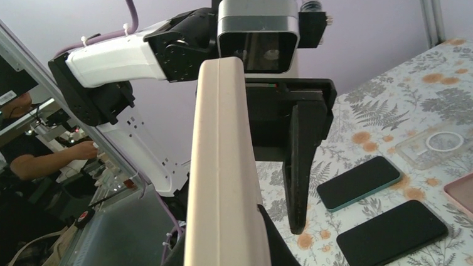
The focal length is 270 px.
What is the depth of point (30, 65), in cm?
72.3
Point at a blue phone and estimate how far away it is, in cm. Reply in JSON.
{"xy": [376, 174], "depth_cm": 50.6}
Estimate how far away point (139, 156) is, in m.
0.508
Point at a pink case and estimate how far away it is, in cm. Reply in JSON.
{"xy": [468, 192], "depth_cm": 40.6}
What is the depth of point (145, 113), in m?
0.839
